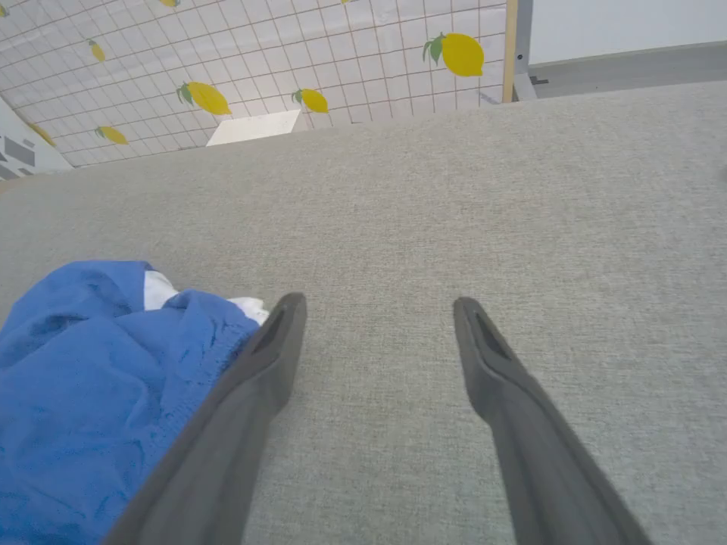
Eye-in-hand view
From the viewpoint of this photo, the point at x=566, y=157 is 26.2 cm away.
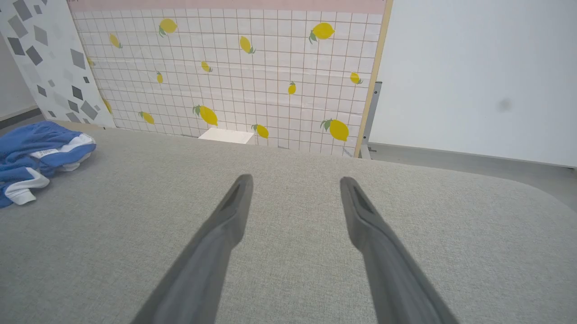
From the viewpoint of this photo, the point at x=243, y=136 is 98.1 cm away.
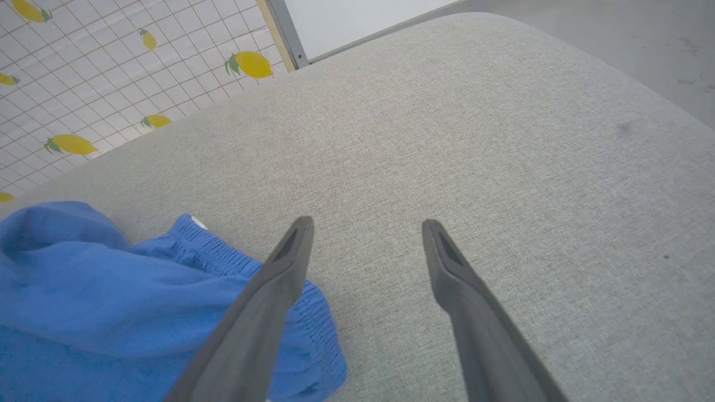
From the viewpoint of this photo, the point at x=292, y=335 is 11.7 cm away.
